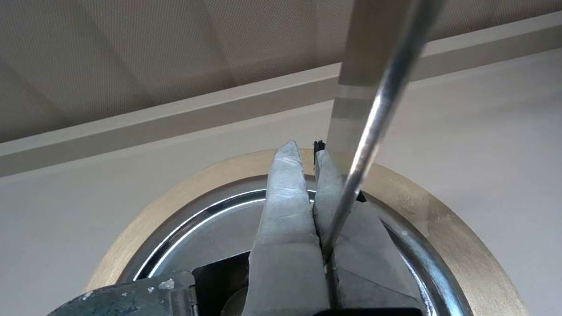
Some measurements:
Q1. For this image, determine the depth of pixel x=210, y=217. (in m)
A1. 0.234 metres.

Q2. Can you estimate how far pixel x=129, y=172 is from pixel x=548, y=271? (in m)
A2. 0.305 metres.

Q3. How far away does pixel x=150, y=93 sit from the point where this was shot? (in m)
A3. 0.268 metres.

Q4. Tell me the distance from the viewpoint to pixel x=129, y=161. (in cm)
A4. 27.6 centimetres.

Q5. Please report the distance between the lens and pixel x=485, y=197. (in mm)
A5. 219 millimetres.

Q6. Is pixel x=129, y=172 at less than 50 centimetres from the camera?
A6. Yes.

